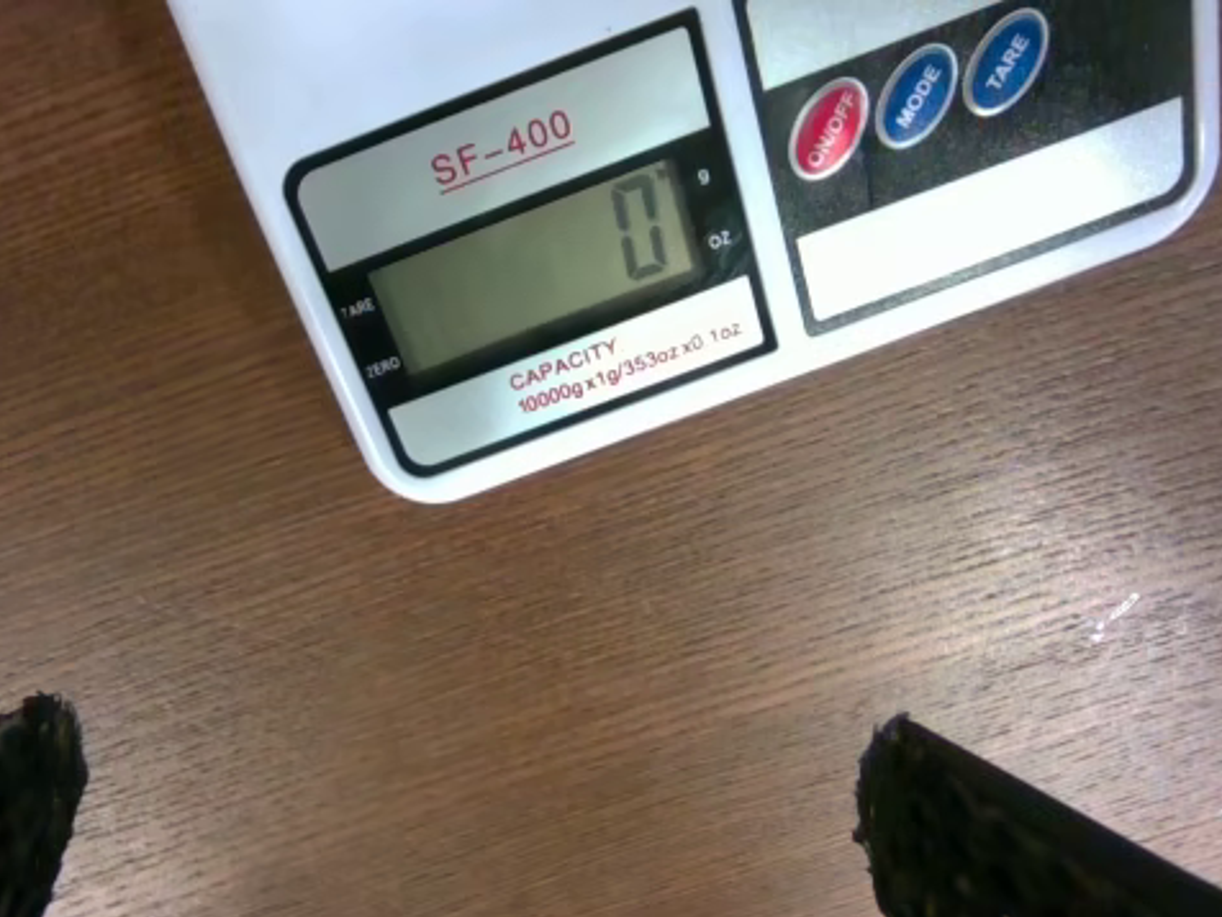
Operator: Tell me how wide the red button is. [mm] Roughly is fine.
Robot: 11
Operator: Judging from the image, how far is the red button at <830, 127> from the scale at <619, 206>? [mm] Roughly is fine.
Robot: 36
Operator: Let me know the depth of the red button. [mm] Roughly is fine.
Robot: 133
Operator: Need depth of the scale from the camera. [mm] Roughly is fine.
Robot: 136
